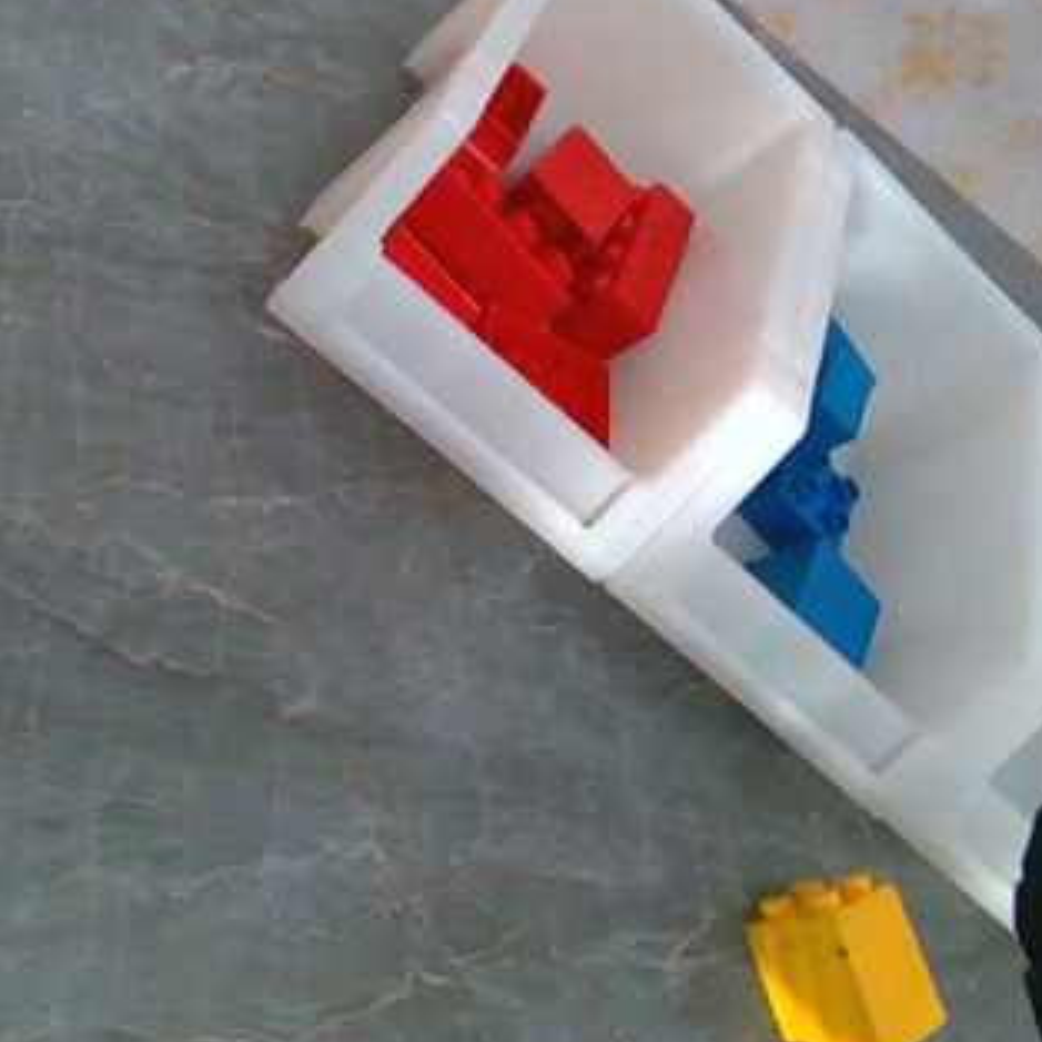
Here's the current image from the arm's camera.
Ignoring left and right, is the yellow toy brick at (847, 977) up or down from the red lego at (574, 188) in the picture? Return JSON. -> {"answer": "down"}
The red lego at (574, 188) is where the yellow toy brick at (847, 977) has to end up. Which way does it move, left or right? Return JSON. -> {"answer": "left"}
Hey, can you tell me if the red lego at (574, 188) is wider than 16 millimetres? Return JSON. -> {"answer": true}
